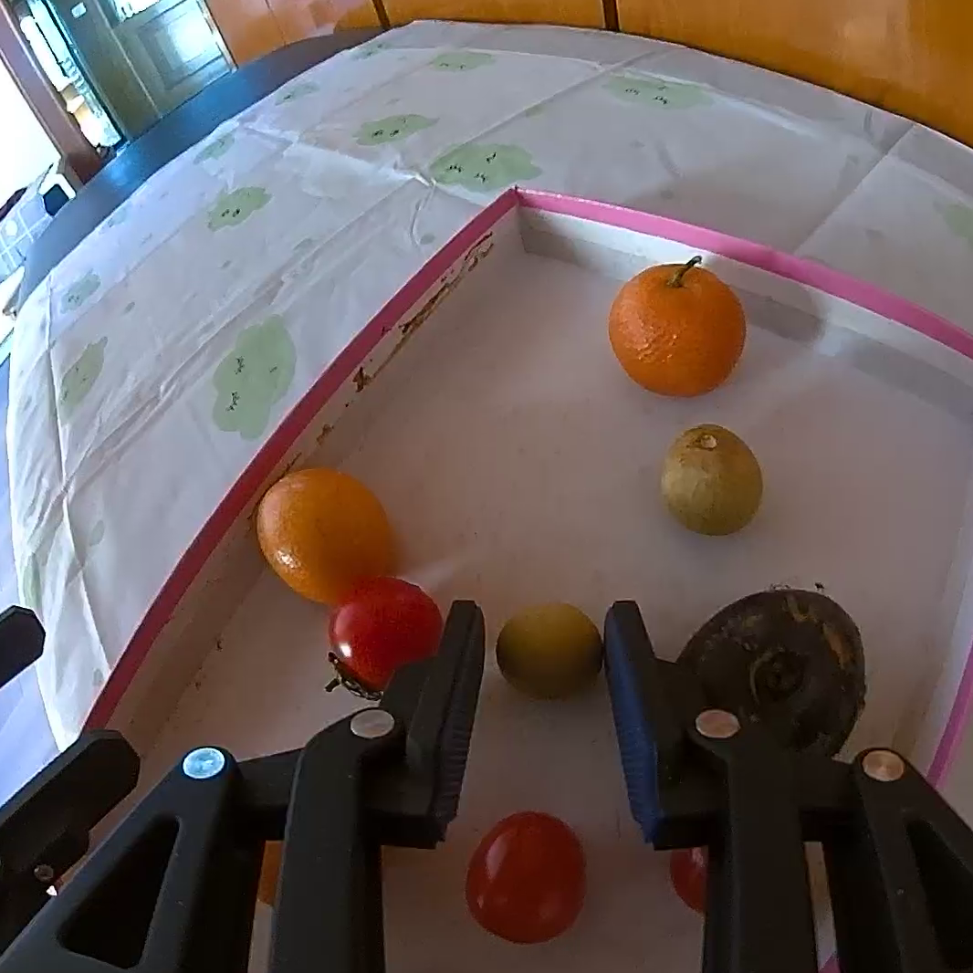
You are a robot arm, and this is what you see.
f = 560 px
distance between the dark fruit at [779, 669] and the small yellow-green fruit at [549, 649]: 5.0 cm
camera depth of the calyx: 12.4 cm
lens-to-dark fruit at [779, 669] distance: 10.4 cm
distance from camera to the stemmed orange: 14.4 cm
distance the stemmed orange at [675, 328] to the calyx at [351, 683]: 12.3 cm
true width of the pale green fruit at [710, 481]: 2.7 cm
